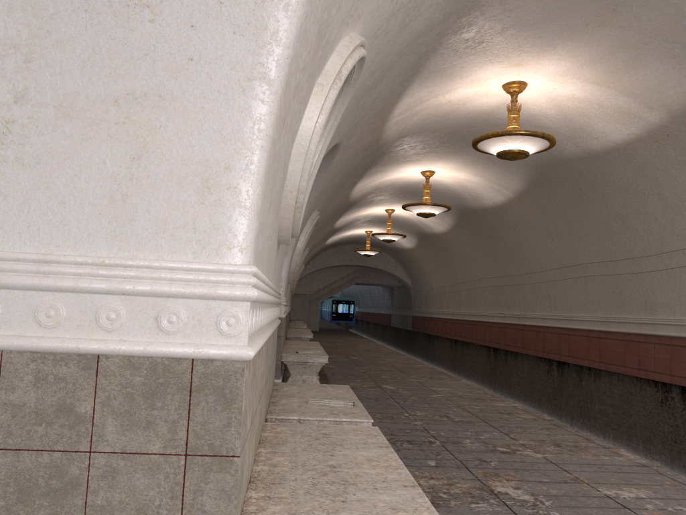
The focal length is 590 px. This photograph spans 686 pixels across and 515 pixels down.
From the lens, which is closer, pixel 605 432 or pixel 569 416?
pixel 605 432

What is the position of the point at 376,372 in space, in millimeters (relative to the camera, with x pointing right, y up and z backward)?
(604, -2094, -10830)

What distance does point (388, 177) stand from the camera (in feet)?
40.3

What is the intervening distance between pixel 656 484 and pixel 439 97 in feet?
16.3

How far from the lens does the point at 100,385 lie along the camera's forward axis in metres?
1.59

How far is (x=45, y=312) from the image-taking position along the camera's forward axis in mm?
1593

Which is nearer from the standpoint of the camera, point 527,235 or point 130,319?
point 130,319

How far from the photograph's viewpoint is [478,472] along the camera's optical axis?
4285mm

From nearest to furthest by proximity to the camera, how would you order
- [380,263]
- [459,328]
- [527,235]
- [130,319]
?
[130,319] → [527,235] → [459,328] → [380,263]

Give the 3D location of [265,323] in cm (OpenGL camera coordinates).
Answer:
(-33, -28, -251)

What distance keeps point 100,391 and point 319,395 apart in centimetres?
274

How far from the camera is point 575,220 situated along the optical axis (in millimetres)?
10548

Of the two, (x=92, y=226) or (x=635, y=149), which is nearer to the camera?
(x=92, y=226)

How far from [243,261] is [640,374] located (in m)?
9.26

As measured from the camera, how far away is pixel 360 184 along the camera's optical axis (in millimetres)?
11798

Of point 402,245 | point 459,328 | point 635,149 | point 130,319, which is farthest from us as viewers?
point 402,245

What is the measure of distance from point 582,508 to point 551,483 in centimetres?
52

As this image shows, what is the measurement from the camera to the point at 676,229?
8.15 metres

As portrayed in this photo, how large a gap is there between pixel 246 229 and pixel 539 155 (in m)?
8.81

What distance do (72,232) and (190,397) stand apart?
0.56 m

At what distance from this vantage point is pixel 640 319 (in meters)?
9.34

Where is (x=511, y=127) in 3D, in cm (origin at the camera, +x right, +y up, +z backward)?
(208, 160, -732)

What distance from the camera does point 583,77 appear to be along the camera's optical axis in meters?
6.94
